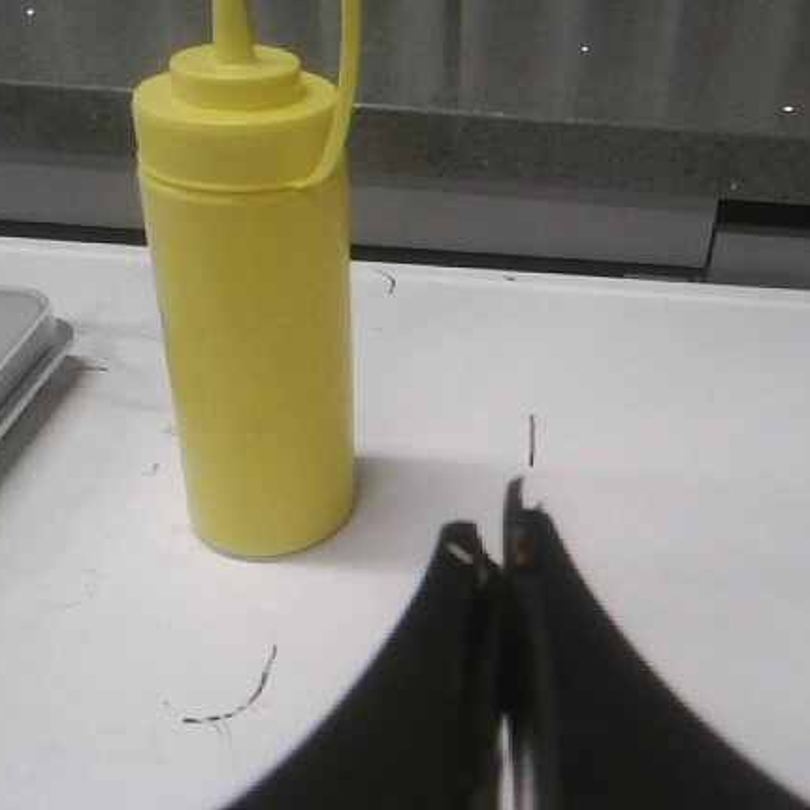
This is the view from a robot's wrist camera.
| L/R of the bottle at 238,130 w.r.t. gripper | left |
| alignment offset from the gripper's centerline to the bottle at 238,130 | left by 0.071 m, then up by 0.034 m |
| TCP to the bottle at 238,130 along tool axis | 0.160 m |
